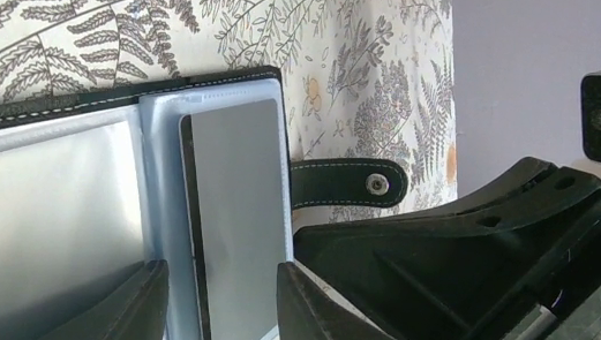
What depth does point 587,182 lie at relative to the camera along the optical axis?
20.7cm

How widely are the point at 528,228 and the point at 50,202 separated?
183 mm

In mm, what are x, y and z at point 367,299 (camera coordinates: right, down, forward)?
(28, 56, 218)

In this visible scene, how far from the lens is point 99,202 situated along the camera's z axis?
0.121 m

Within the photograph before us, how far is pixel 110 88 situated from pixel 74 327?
0.069 meters

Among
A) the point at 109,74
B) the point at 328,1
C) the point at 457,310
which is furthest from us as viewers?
the point at 328,1

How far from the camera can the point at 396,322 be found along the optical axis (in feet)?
0.717

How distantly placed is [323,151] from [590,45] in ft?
1.249

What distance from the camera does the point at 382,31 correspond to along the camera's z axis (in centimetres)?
32.1

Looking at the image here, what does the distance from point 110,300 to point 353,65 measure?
210 mm

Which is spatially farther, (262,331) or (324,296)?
(262,331)

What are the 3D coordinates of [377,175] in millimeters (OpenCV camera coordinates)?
(31, 3, 213)

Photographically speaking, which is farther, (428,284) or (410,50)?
(410,50)

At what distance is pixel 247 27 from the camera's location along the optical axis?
0.618ft

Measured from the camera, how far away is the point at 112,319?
90 mm

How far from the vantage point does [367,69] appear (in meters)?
0.300

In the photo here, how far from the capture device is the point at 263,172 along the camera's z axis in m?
0.175

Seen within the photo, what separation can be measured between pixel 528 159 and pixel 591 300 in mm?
70

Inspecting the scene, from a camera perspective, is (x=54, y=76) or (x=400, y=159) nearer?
(x=54, y=76)

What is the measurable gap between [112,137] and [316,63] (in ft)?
0.451

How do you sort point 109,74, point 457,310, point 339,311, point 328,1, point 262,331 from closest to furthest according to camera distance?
point 339,311, point 109,74, point 262,331, point 457,310, point 328,1

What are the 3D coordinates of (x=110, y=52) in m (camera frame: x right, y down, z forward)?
(-0.051, -0.032, 0.130)

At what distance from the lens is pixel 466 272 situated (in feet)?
0.714
